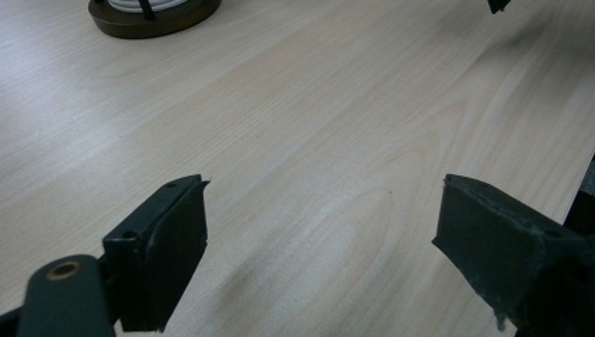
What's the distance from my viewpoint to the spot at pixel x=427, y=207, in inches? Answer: 4.8 inches.
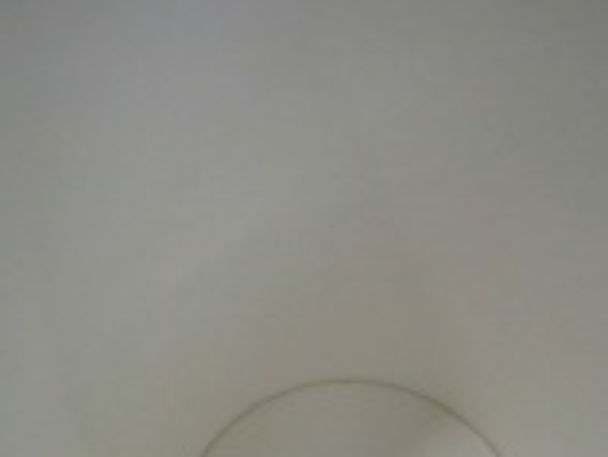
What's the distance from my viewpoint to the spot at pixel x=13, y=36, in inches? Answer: 3.4 inches.
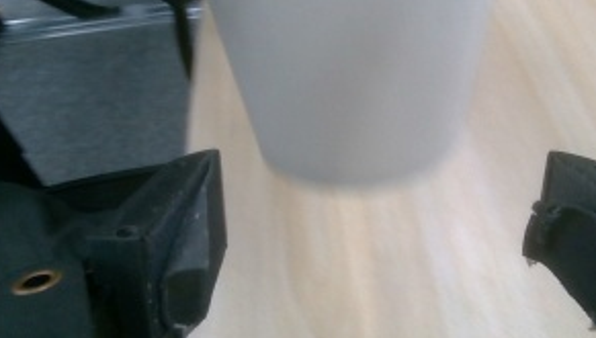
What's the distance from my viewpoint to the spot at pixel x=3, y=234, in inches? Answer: 13.5 inches.
